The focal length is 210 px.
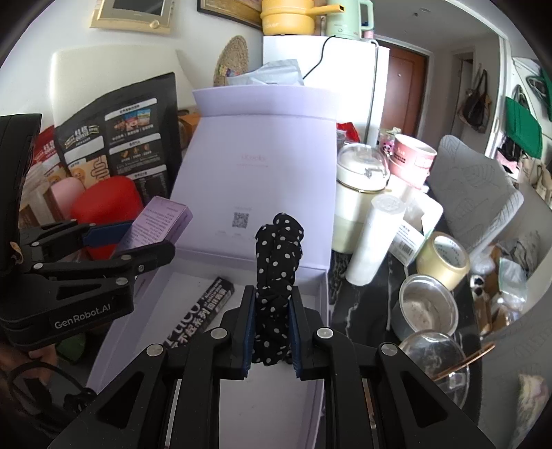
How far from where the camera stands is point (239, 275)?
264 millimetres

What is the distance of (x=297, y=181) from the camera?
257 mm

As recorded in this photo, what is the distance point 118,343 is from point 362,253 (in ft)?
1.030

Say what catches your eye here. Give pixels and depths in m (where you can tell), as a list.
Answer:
- black printed carton (207, 307): 0.232 m
- metal tin (428, 304): 0.231 m
- box (321, 290): 0.234 m
- white jar (359, 187): 0.246 m
- white tube (376, 235): 0.225 m
- tape roll (445, 259)

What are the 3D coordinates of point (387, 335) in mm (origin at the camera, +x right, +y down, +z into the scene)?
(151, 128, 223)

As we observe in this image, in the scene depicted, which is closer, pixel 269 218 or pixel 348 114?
pixel 269 218

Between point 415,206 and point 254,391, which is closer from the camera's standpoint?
point 254,391

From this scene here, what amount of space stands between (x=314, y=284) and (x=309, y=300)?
0.028 m

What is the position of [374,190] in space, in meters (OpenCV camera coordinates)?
(0.132, -0.058, 0.245)

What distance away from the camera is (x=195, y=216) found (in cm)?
26.0

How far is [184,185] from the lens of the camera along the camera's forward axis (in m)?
0.272

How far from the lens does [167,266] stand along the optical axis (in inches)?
10.80

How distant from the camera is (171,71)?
0.369 m

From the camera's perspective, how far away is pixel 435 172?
0.544 m

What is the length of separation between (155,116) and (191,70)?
38.3cm

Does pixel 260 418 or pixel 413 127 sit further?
pixel 413 127

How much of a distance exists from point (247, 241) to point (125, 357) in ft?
0.695

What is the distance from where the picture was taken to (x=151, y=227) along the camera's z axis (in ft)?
0.504
